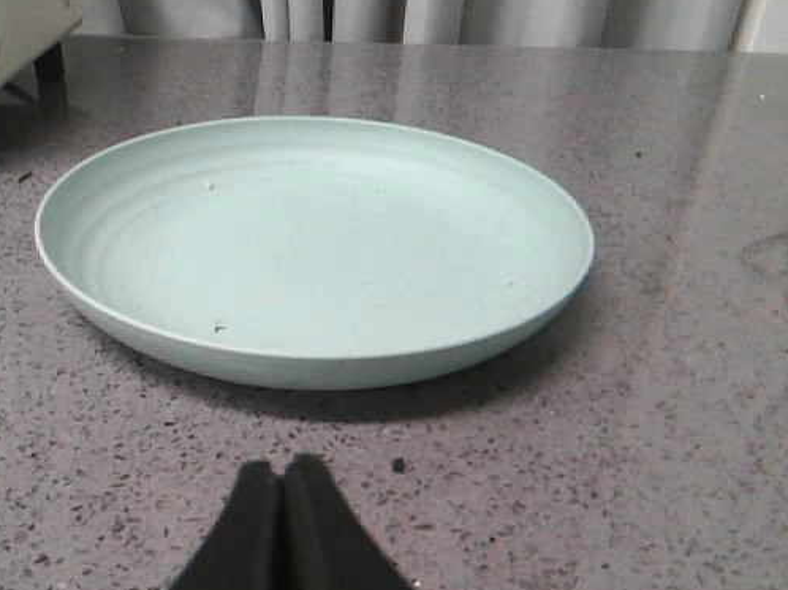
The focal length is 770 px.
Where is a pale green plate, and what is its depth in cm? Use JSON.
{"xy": [287, 252], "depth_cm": 30.6}
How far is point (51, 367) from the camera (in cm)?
24.5
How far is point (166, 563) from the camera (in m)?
0.181
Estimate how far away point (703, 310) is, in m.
0.281
